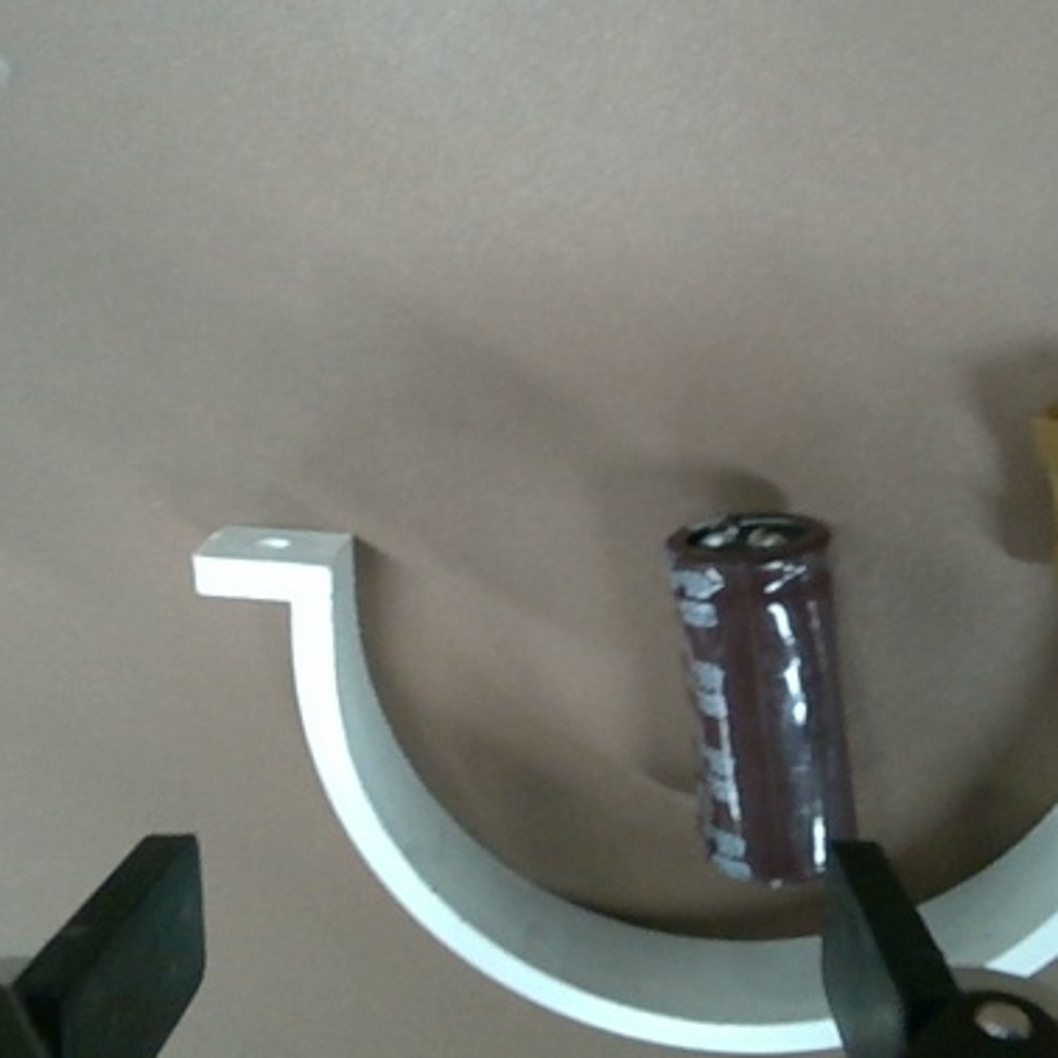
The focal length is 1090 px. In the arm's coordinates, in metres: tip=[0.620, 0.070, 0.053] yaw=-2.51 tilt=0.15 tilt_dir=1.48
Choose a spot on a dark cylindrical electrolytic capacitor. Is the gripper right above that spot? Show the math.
Dark cylindrical electrolytic capacitor: at (748, 575)
Spot straight below the gripper: (558, 738)
Gap right in the image ≈ 0.036 m
Gap up in the image ≈ 0.043 m
Image right, in the arm's axes = (cos(yaw), sin(yaw)) = (cos(-2.51), sin(-2.51)) = (-0.807, -0.590)
Image up, in the arm's axes = (-sin(yaw), cos(yaw)) = (0.590, -0.807)
Move = gap right × image right + gap up × image up = 0.036 × (-0.807, -0.590) + 0.043 × (0.590, -0.807) = (-0.004, -0.056) m
New position = tip + move = (0.620, 0.070) + (-0.004, -0.056) = (0.616, 0.014) m
Length of the move = √((-0.004)² + (-0.056)²) = 0.056 m
Lined up (within 0.02 m)? 0.056 ≥ 0.02, so no
